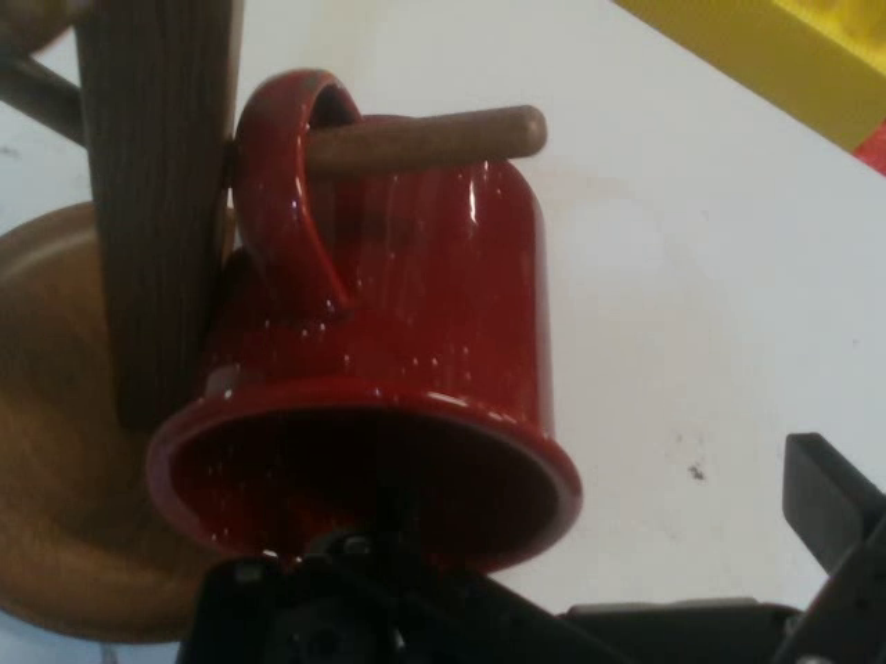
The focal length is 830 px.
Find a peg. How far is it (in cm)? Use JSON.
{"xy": [422, 137], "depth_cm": 14.9}
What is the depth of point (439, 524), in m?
0.223
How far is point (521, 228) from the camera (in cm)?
20.6
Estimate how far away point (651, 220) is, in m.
0.368
